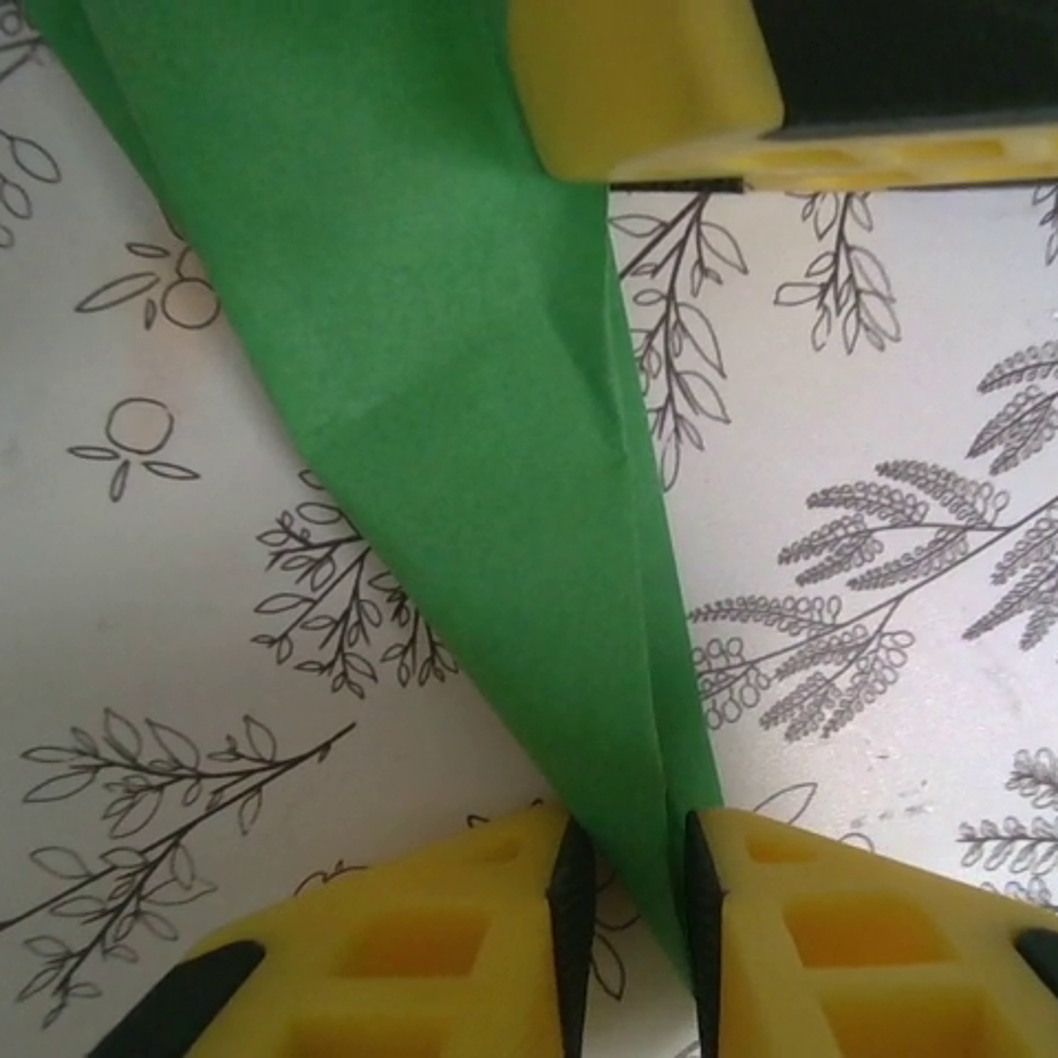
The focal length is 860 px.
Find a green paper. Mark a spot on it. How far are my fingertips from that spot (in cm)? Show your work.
Where the fingertips would meet: at (639, 844), depth ~ 9.4 cm
Green paper: at (422, 292), depth ~ 8.4 cm
Forward = object depth - fingertip depth = 8.4 - 9.4 = -1.0 cm
Right of the fingertips ~ -2.1 cm
Down from the fingertips ~ -5.8 cm
Straight-line distance = sqrt(forward**2 + right**2 + down**2) = sqrt((-1.0)**2 + (-2.1)**2 + (-5.8)**2) = 6.2 cm
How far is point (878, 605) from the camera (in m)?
0.101
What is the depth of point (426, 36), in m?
0.082
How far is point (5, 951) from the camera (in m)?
0.083
